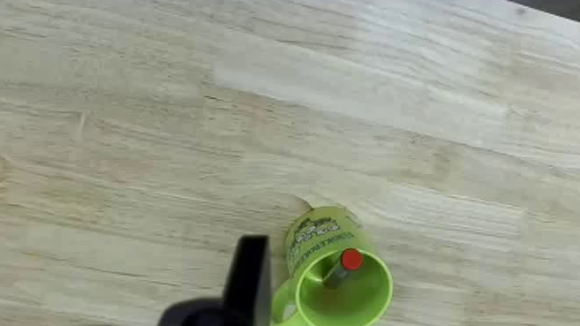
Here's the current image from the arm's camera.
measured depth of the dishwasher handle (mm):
can't see any dishwasher handle
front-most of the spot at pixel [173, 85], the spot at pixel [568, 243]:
spot at pixel [173, 85]
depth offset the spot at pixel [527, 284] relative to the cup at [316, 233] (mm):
105
